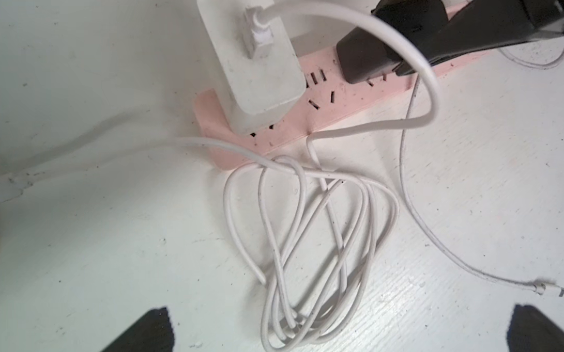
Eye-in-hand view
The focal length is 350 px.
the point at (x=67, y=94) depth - 21.0 centimetres.
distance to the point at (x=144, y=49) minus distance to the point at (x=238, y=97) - 7.4 centimetres.
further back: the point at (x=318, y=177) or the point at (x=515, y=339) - The point at (x=318, y=177).
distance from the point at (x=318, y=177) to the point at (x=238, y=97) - 9.7 centimetres.
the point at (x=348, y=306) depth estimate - 23.8 centimetres.
